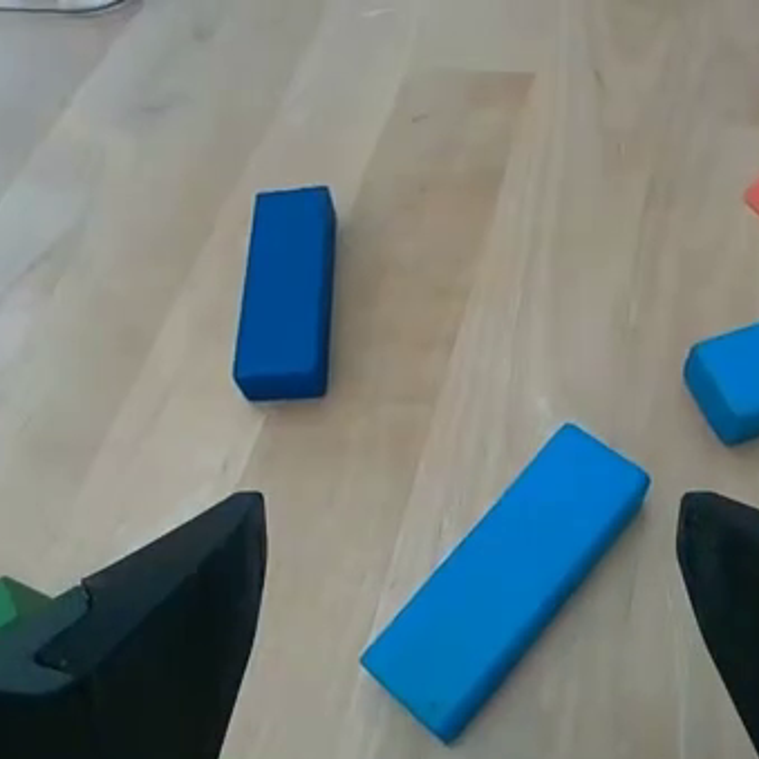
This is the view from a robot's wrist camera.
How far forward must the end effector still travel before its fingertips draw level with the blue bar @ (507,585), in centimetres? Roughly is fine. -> 4
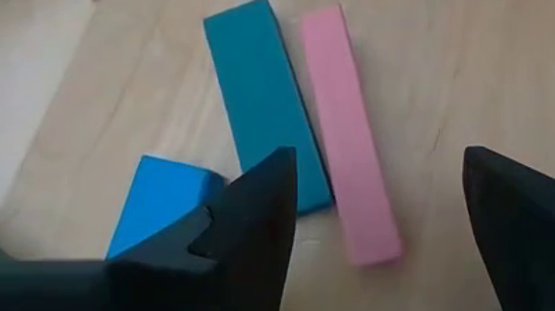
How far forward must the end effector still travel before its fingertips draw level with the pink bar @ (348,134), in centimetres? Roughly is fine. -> 2
